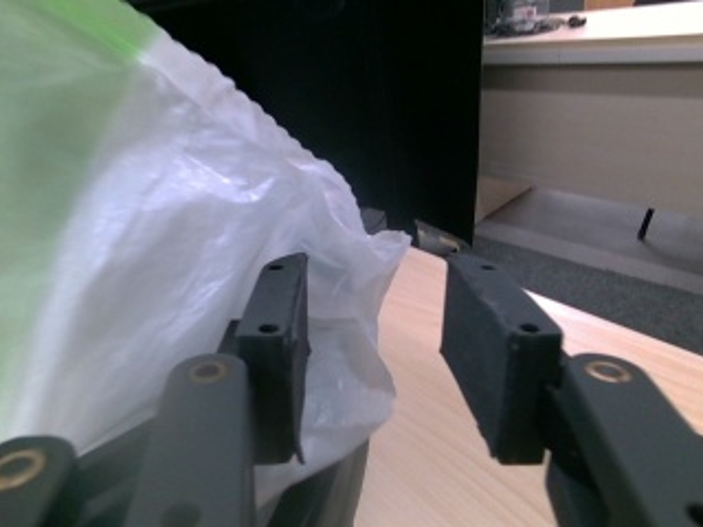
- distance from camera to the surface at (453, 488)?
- about 377 mm
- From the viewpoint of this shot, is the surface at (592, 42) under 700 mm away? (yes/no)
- no
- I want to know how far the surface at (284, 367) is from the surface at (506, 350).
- about 35 mm
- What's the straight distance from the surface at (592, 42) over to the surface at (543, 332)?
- about 1612 mm
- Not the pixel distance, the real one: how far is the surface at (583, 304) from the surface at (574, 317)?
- about 1130 mm
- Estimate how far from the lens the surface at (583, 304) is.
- about 1536 mm
